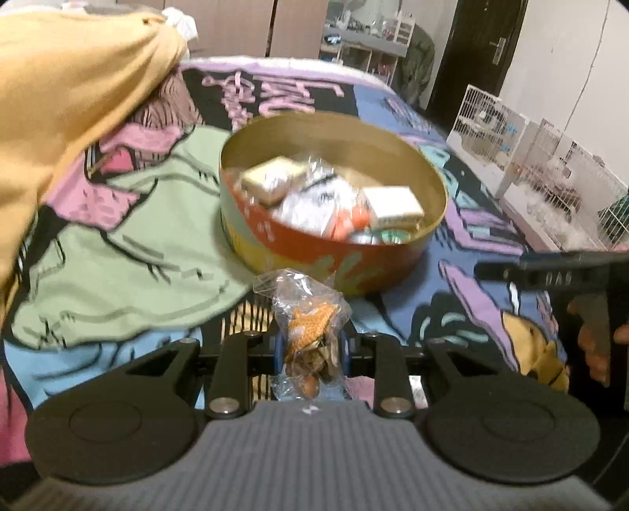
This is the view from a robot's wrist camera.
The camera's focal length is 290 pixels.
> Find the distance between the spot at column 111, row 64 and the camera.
Maybe 0.344 m.
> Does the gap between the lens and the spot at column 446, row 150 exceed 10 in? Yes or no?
Yes.
